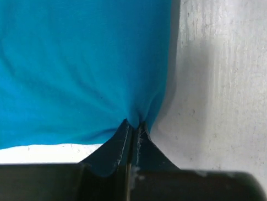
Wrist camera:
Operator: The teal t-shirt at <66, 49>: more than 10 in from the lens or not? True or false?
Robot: false
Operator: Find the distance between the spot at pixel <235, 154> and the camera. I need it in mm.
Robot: 133 mm
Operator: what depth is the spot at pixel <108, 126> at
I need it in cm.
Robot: 16.4 cm
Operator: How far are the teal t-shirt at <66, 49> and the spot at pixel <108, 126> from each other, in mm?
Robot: 62 mm
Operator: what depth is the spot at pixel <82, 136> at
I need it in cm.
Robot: 17.9 cm
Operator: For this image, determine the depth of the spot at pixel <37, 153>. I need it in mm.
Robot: 217 mm
